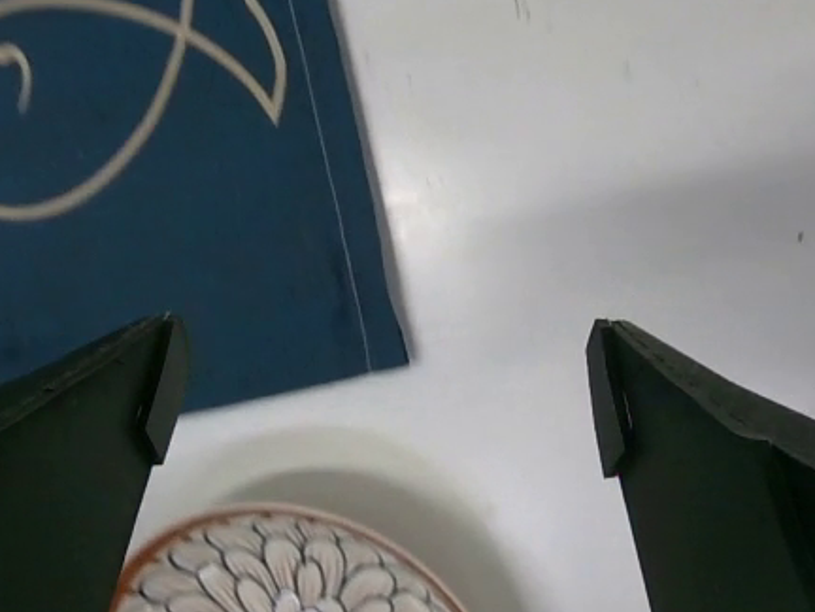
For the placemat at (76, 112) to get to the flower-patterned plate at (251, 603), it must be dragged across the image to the right.
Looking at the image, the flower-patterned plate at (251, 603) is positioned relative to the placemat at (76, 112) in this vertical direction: down.
